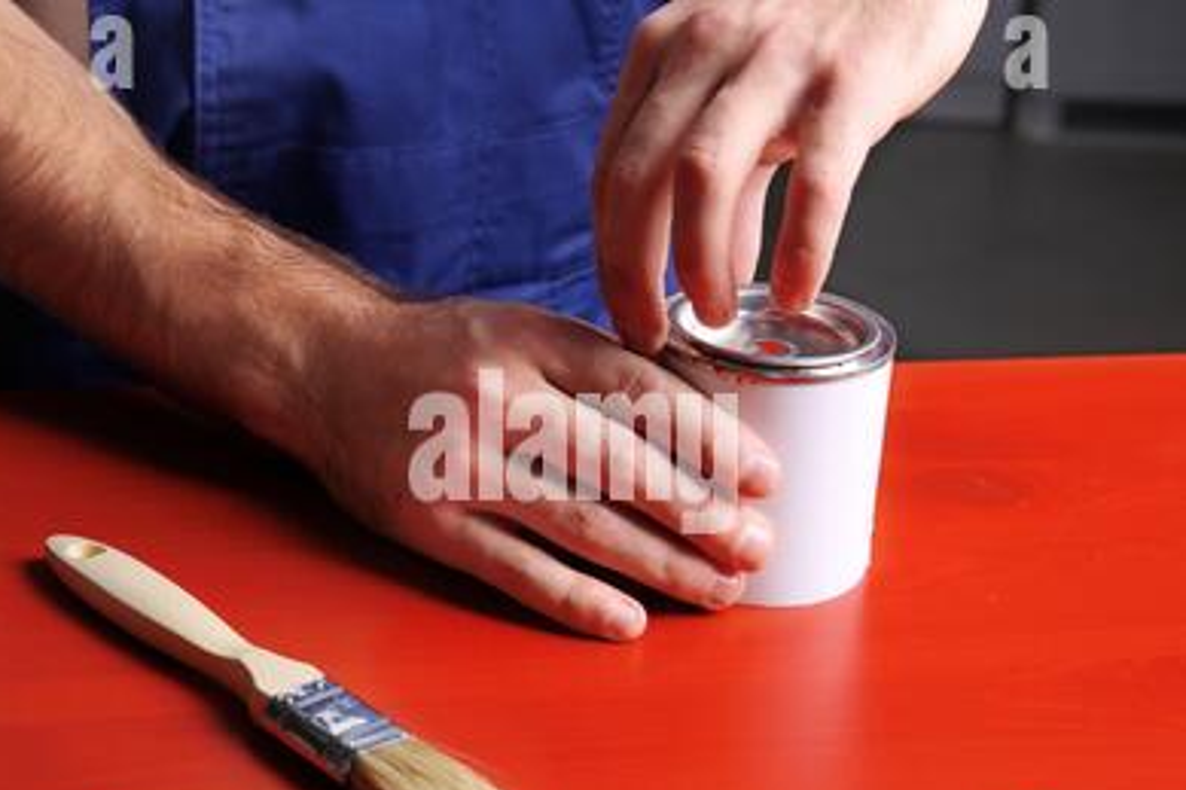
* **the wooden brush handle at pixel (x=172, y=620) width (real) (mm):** 23
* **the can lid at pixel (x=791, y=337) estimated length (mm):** 87
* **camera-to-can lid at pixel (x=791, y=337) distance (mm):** 1154
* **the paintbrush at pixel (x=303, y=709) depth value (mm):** 1032
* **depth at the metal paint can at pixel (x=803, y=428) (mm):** 1098
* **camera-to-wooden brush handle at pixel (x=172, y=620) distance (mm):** 1085
